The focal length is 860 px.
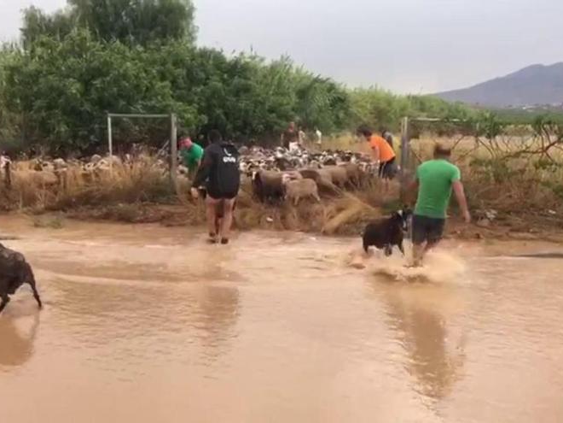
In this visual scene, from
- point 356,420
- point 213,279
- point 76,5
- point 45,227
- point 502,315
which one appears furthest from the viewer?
point 76,5

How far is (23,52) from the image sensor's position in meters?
21.9

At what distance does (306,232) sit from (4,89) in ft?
33.8

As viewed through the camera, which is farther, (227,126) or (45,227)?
(227,126)

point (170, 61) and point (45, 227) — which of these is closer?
point (45, 227)

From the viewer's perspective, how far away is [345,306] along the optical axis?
8.85m

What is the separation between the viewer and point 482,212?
551 inches

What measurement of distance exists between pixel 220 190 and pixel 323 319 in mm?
4395

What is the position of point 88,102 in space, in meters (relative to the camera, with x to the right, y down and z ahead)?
(-4.13, -2.34, 18.40)

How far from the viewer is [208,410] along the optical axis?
18.9 feet

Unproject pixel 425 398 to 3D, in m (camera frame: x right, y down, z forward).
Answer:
(1.02, 1.32, 6.12)

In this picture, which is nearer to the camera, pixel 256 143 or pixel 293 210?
pixel 293 210

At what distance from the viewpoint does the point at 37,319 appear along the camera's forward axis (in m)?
8.11

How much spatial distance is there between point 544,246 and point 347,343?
243 inches

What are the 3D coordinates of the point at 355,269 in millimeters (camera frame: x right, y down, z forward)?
(919, 723, 10752)

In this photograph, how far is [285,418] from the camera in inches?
221

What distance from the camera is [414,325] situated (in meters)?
8.18

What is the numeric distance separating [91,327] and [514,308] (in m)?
4.28

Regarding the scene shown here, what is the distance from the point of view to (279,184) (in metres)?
14.5

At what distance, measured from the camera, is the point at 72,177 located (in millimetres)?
15378

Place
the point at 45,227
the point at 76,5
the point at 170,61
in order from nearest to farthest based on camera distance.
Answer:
the point at 45,227 → the point at 170,61 → the point at 76,5

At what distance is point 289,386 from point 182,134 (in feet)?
43.2

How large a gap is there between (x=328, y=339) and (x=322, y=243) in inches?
206
